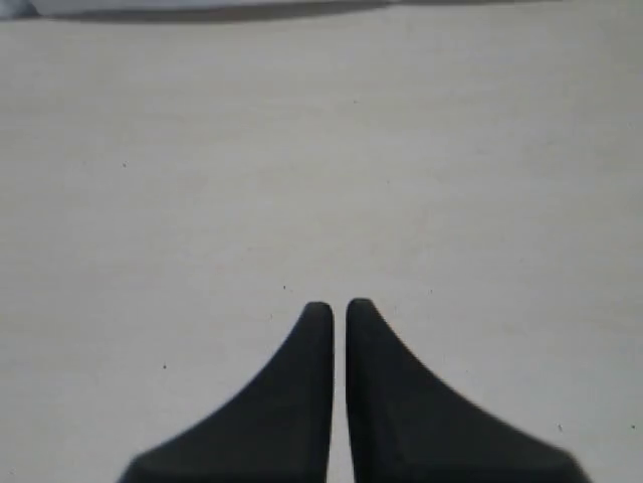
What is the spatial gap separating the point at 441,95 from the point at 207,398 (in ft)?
1.133

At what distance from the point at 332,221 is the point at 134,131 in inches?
8.53

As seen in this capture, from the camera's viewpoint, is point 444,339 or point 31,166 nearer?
point 444,339

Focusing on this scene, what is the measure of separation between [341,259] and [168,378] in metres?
0.154

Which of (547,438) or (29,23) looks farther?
(29,23)

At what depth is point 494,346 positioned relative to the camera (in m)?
0.353

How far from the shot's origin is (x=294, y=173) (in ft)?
1.452

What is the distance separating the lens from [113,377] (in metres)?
0.354

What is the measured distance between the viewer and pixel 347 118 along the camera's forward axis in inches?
18.71

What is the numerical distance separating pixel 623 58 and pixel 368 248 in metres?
0.338

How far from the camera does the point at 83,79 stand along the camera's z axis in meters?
0.517

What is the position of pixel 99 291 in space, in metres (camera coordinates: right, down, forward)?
(-0.172, 0.054, 0.390)

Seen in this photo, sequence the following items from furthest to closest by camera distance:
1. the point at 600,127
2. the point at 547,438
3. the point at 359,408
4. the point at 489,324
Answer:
1. the point at 600,127
2. the point at 489,324
3. the point at 547,438
4. the point at 359,408

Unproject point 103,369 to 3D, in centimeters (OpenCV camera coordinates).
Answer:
(-15.5, 10.5, 35.7)

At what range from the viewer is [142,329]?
0.372 meters

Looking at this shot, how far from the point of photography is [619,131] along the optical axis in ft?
1.487

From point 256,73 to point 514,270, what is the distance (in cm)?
31.4

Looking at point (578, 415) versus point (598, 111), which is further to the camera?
point (598, 111)

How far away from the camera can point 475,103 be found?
18.81 inches

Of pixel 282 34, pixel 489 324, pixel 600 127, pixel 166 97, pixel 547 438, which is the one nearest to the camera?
pixel 547 438

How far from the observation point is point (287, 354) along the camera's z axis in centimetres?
8.9

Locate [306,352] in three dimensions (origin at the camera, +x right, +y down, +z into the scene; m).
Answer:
(-0.002, 0.023, 0.089)

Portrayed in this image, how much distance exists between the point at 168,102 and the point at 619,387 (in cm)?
45.0
